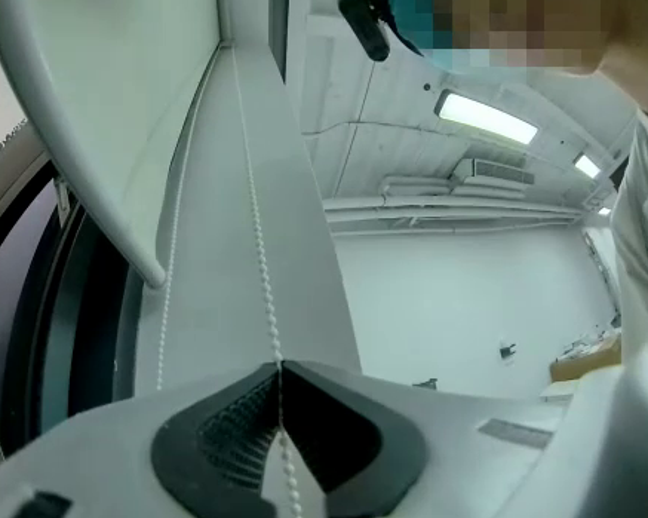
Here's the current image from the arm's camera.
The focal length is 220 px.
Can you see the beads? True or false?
true
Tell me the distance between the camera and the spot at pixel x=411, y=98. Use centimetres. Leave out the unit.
142.2
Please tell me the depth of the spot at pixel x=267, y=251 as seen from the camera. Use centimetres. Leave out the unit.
25.1
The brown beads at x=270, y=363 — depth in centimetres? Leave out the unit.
brown beads not visible
